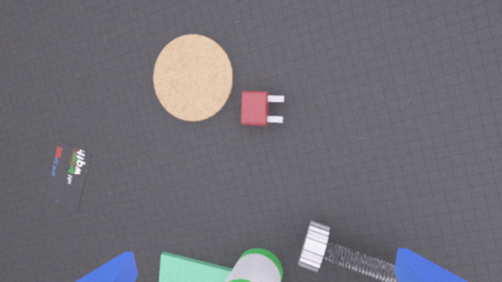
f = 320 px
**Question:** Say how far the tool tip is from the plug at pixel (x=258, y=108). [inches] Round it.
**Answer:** Approximately 9 inches.

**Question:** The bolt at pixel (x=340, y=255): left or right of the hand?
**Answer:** It's right for the bolt at pixel (x=340, y=255).

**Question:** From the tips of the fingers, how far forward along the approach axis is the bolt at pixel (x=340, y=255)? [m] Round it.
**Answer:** That'd be 0.16 metres.

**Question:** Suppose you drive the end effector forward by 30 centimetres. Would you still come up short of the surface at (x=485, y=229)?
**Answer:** no

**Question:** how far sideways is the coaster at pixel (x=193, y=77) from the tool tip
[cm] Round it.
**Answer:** It's 8 centimetres left.

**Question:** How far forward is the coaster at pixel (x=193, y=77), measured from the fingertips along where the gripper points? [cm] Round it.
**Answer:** About 27 centimetres.

